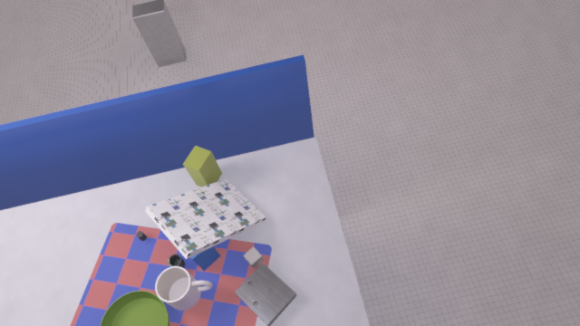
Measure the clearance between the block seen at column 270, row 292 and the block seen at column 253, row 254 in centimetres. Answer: ~0.9 centimeters.
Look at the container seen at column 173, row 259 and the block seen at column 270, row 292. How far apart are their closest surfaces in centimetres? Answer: ~14.1 centimeters.
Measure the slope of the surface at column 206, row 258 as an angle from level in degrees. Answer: ~90°.
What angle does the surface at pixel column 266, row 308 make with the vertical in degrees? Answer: ~90°.
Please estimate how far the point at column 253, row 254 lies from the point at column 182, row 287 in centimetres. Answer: ~17.7 centimeters.
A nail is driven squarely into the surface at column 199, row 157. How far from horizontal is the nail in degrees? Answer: ~89°.
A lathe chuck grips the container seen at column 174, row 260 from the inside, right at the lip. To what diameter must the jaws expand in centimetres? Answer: ~2.5 centimeters.
